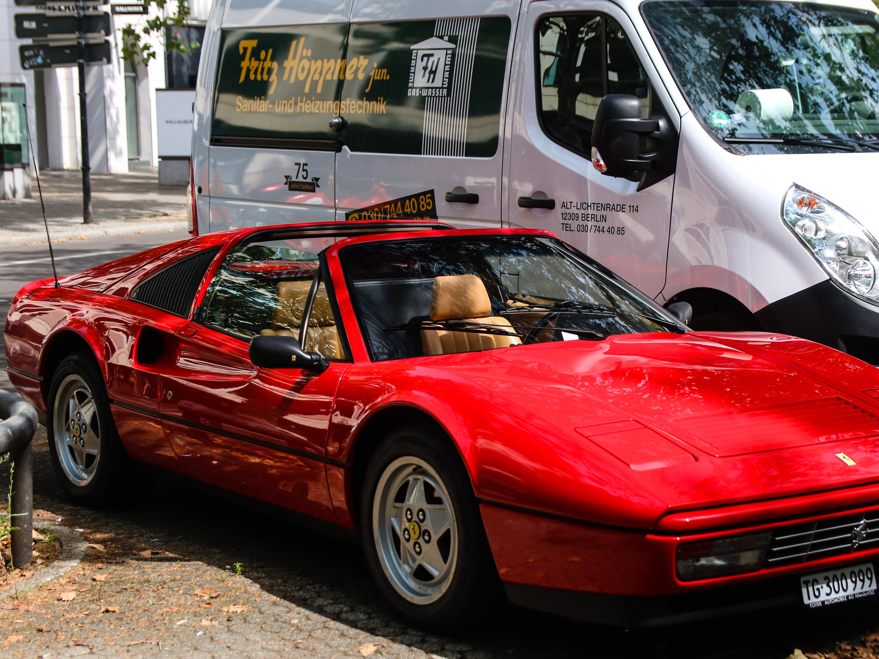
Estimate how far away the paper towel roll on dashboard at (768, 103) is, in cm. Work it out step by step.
Endpoints: (736, 103), (793, 100)
Actual span ≈ 30.6 cm
Span in the image = √((793 − 736)² + (103 − 100)²) = 57 px
Focal length ≈ 1240 px
Distance = focal length × actual span / span in the image = 1240 × 30.6 / 57 = 665.7 cm
